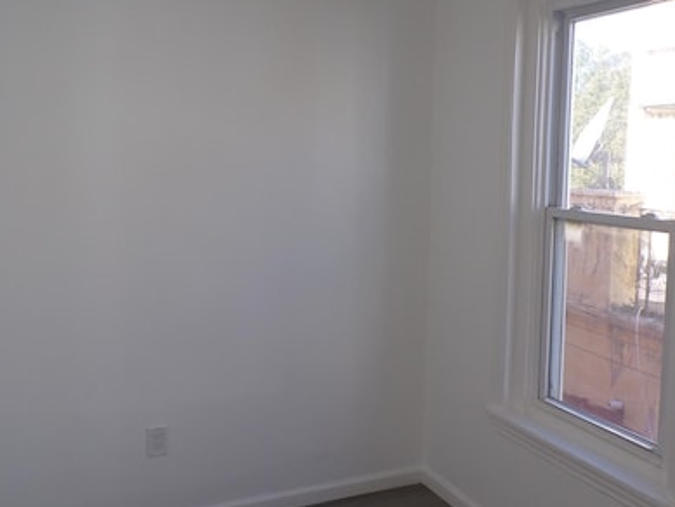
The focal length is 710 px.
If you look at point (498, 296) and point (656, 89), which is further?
point (498, 296)

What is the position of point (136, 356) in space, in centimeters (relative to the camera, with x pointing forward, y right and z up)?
(297, -80, -41)

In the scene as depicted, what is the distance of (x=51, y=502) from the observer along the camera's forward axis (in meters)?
2.90

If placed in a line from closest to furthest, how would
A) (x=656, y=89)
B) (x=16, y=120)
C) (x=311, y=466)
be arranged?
(x=656, y=89)
(x=16, y=120)
(x=311, y=466)

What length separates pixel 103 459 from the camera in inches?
116

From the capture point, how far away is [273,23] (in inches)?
119

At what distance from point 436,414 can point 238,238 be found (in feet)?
4.22

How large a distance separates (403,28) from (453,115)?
1.55 ft

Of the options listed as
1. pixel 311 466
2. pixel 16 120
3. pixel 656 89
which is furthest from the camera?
pixel 311 466

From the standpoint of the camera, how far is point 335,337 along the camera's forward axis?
130 inches

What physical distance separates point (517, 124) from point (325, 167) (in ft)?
2.89

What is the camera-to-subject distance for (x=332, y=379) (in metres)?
3.32

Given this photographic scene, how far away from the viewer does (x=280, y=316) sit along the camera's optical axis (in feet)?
10.5

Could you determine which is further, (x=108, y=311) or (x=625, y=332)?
(x=108, y=311)

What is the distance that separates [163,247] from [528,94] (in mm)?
1590

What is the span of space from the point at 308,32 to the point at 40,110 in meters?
1.12

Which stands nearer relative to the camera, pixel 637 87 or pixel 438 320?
pixel 637 87

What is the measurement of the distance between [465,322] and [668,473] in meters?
1.19

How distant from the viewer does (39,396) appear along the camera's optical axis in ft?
9.31

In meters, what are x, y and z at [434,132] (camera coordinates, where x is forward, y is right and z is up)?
(3.36, 0.47, 0.58)

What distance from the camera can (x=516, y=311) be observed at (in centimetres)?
291

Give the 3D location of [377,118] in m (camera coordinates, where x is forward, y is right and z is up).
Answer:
(3.27, 0.19, 0.62)

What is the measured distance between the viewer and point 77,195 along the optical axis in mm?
2808
